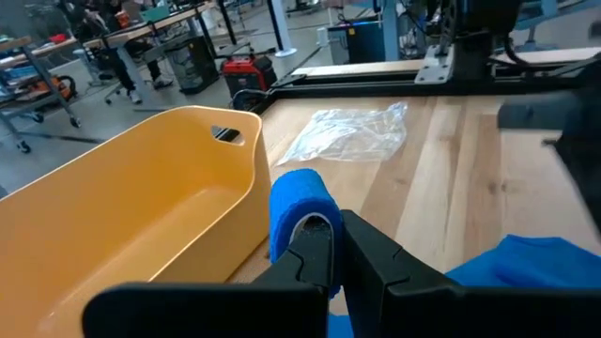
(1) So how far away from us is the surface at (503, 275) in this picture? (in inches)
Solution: about 9.4 inches
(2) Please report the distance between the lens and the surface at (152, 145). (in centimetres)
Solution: about 37.7 centimetres
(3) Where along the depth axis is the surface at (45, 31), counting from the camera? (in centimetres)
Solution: about 375.0 centimetres
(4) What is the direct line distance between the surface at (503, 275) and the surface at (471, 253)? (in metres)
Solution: about 0.032 metres
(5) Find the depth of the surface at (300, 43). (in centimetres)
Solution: about 396.5 centimetres
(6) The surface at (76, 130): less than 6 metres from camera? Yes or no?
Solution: yes
